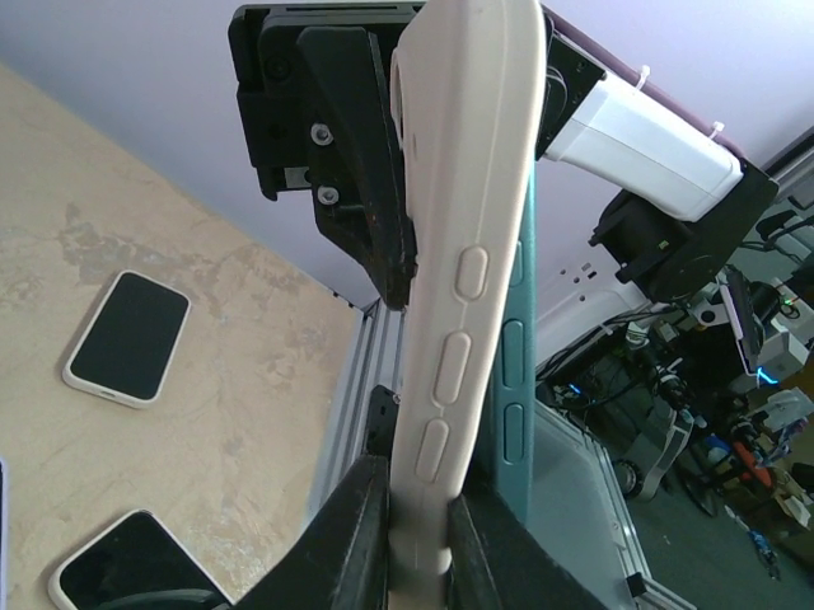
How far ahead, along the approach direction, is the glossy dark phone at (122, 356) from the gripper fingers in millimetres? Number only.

300

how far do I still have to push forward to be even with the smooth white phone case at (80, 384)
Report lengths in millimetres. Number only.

258

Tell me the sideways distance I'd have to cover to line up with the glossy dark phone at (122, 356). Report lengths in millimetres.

left 256

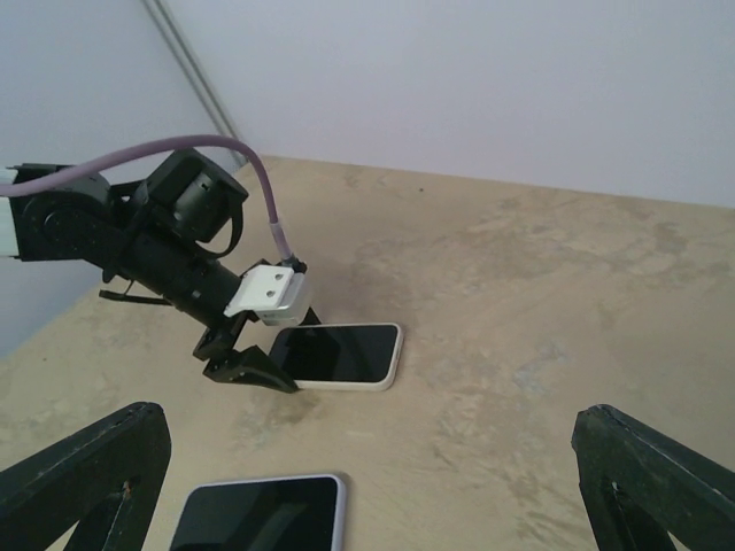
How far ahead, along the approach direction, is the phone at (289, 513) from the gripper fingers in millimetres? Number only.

164

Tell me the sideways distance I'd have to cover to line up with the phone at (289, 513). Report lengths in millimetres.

left 65

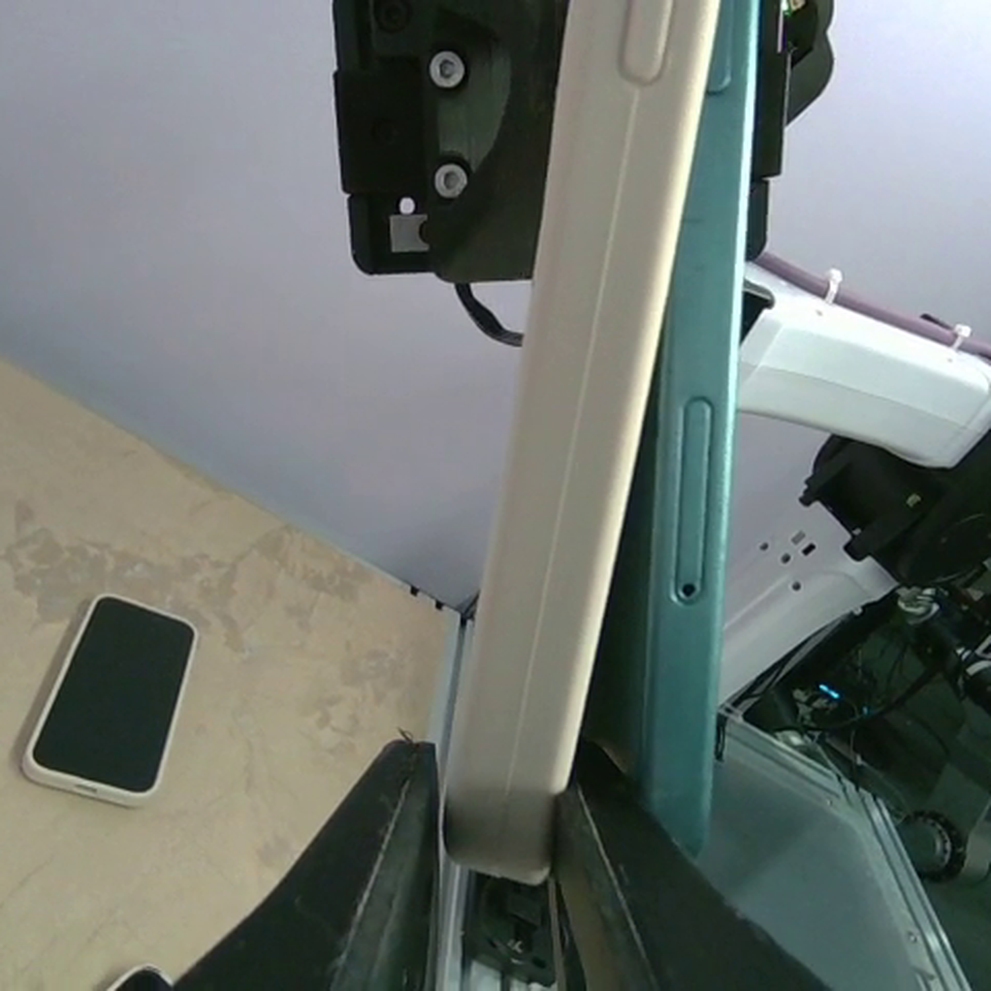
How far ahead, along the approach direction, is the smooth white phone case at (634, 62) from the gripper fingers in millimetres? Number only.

6

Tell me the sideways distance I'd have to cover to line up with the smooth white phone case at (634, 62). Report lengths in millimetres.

right 12

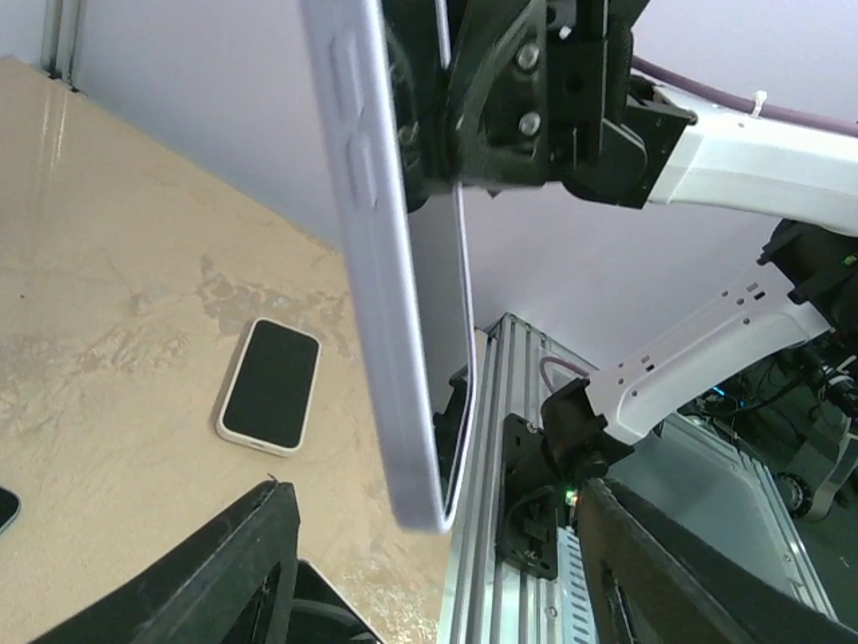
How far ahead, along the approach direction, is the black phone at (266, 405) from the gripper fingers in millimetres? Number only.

325

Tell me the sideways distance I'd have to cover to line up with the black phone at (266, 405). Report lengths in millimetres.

left 154

